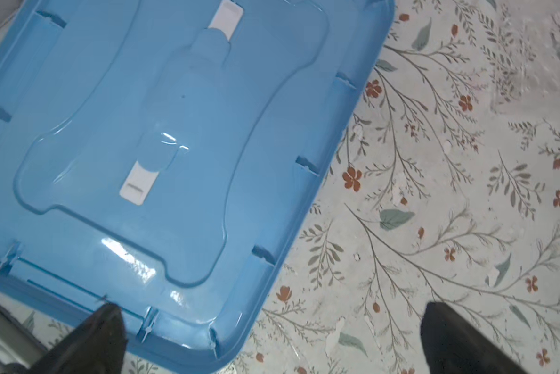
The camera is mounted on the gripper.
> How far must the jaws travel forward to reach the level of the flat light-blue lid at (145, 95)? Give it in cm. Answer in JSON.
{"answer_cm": 17.2}
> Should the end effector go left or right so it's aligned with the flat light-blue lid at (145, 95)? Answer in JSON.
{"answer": "left"}
